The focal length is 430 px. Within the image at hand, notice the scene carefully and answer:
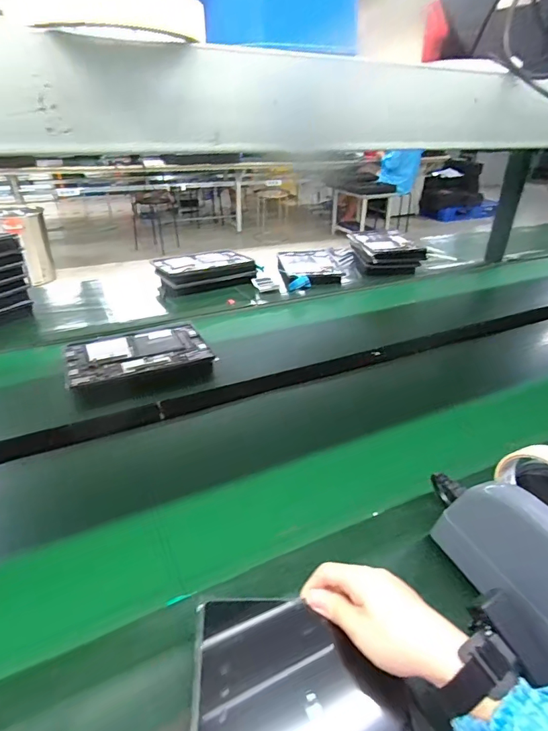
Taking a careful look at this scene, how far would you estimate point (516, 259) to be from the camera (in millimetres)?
1444

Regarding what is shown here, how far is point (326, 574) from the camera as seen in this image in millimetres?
397

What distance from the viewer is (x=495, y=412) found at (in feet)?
3.44

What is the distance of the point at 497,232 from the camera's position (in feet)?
4.55

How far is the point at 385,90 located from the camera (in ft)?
1.24

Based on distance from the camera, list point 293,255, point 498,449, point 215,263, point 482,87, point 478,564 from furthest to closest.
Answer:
point 293,255
point 215,263
point 498,449
point 478,564
point 482,87

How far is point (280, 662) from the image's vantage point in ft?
1.19

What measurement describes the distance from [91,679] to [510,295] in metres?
1.66

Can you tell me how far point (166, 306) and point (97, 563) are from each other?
66.5 cm

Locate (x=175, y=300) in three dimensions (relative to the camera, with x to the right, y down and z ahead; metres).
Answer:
(-0.258, -0.170, 1.140)

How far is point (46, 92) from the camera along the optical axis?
200 mm

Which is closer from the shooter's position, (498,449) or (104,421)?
(104,421)

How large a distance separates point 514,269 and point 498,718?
1.46 metres

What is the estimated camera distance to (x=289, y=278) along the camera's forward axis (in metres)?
1.19

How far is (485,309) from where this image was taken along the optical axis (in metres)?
1.61

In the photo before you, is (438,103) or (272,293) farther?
(272,293)

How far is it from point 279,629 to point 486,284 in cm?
145.2

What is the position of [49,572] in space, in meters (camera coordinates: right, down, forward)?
(-0.321, 0.296, 0.620)

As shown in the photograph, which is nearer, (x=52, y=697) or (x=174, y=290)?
(x=52, y=697)

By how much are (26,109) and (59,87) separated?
0.02 m

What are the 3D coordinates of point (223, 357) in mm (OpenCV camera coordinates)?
(-97, -16, 831)

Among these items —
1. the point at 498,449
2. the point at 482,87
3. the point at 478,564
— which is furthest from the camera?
the point at 498,449

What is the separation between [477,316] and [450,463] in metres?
0.72
